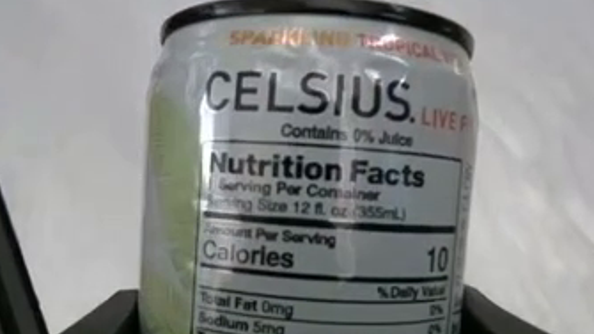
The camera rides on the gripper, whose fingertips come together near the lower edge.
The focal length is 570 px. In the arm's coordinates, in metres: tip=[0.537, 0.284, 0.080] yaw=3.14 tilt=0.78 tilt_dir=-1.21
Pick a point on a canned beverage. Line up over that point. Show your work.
Canned beverage: at (302, 258)
Going straight down, the gripper lands at: (301, 319)
Error right in the picture ≈ 0.009 m
Error up in the picture ≈ 0.001 m
Picture right, in the arm's axes = (cos(yaw), sin(yaw)) = (cos(3.14), sin(3.14)) = (-1.000, 0.002)
Picture up, in the arm's axes = (-sin(yaw), cos(yaw)) = (-0.002, -1.000)
Move = error right · picture right + error up · picture up = 0.009 · (-1.000, 0.002) + 0.001 · (-0.002, -1.000) = (-0.009, -0.001) m
Goal = tip + move = (0.537, 0.284) + (-0.009, -0.001) = (0.528, 0.283) m
Distance to move = √((-0.009)² + (-0.001)²) = 0.009 m
Lined up before moving (within 0.02 m)? 0.009 < 0.02, so yes
